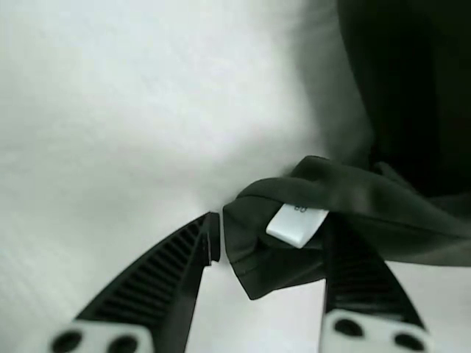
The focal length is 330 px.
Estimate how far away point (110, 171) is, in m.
0.15
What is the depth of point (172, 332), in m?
0.08
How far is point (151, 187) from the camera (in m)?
0.15
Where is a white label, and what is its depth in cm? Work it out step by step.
Pixel: (296, 223)
Edges: (278, 212), (316, 231)
Apparent size = √((316 - 278)² + (231 - 212)²) = 42 px
Physical size ≈ 1.5 cm
Depth = focal length · physical size / apparent size = 330 · 1.5 / 42 = 11.8 cm
